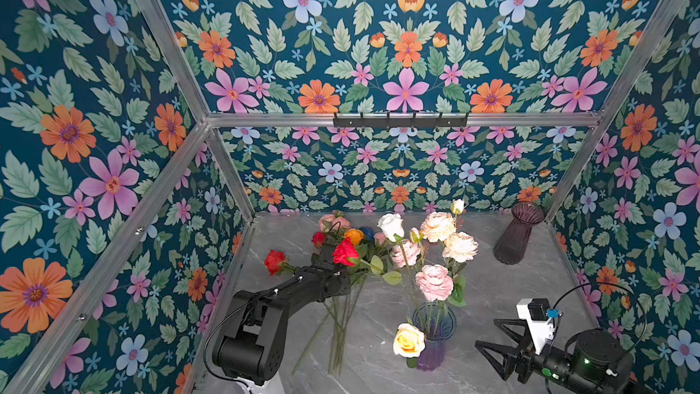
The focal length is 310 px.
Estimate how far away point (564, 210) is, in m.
1.17
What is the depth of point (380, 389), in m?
0.82
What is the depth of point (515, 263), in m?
1.06
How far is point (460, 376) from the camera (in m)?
0.85
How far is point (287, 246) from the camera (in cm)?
113.6
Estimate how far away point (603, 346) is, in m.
0.47
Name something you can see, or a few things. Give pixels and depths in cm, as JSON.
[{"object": "dark purple glass vase", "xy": [510, 248], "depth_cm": 109.2}]
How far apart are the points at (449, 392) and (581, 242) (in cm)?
68.8
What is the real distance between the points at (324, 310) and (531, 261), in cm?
72.0
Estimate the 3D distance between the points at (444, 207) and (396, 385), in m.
0.69
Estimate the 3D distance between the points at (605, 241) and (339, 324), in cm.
85.1
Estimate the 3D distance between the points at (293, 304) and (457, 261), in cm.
33.6
